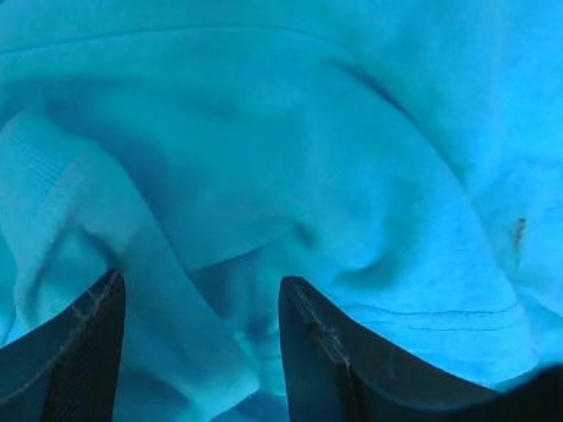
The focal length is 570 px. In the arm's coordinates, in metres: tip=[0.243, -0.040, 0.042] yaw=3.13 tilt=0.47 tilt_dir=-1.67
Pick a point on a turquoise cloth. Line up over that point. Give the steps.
Turquoise cloth: at (208, 83)
Where the gripper would land: (205, 288)
Offset right in the picture ~ 0.001 m
Offset up in the picture ~ 0.050 m
Picture right, in the arm's axes = (cos(yaw), sin(yaw)) = (cos(3.13), sin(3.13)) = (-1.000, 0.012)
Picture up, in the arm's axes = (-sin(yaw), cos(yaw)) = (-0.012, -1.000)
Move = offset right * picture right + offset up * picture up = 0.001 * (-1.000, 0.012) + 0.050 * (-0.012, -1.000) = (-0.002, -0.050) m
New position = tip + move = (0.243, -0.040) + (-0.002, -0.050) = (0.241, -0.090) m
Length of the move = sqrt((-0.002)**2 + (-0.050)**2) = 0.050 m
Lined up to begin with (within 0.02 m)? 0.050 >= 0.02, so no
